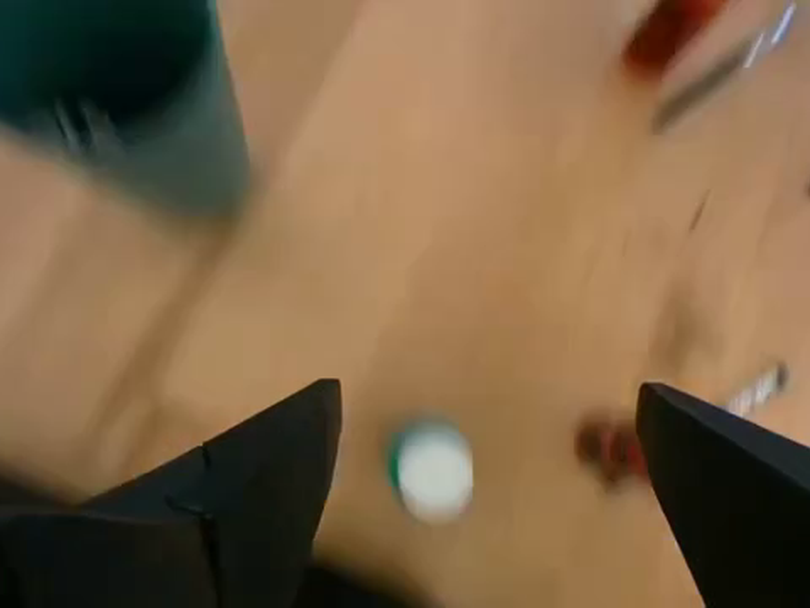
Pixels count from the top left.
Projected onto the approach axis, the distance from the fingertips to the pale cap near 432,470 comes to 64 mm.
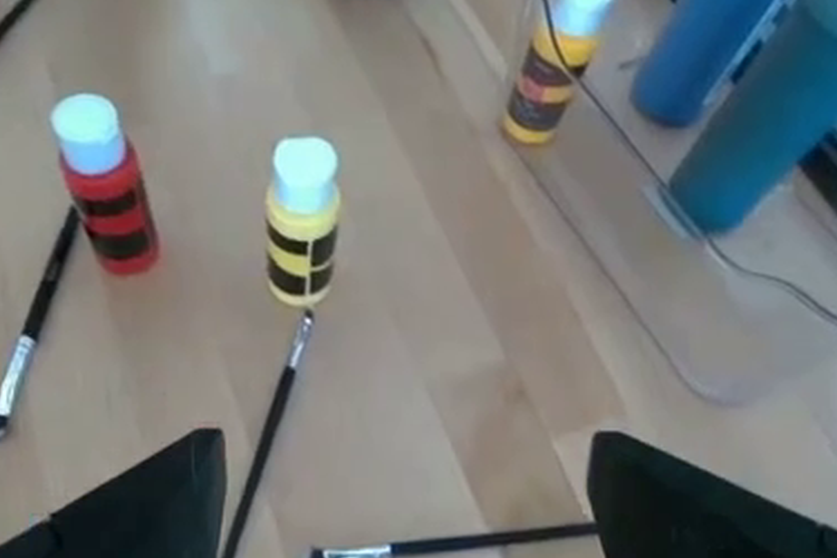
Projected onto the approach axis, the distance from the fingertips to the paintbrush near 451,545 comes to 180 mm.
